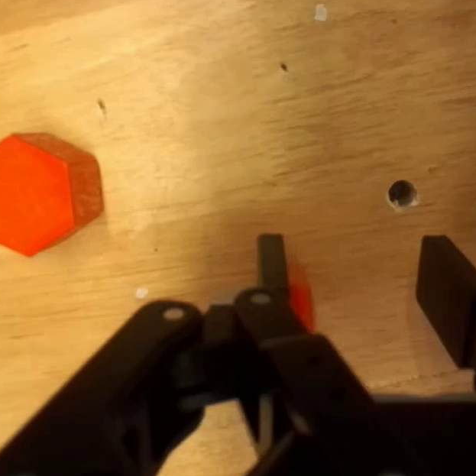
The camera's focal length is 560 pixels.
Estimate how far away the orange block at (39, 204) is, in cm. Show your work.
Actual span ≈ 3.6 cm
Edge pixels: (5, 138), (59, 241)
Span in pixels = √((59 - 5)² + (241 - 138)²) = 116 px
Depth = focal length × actual span / span in pixels = 560 × 3.6 / 116 = 17.4 cm
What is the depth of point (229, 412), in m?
0.218
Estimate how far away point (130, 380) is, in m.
0.096
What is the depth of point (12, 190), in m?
0.176
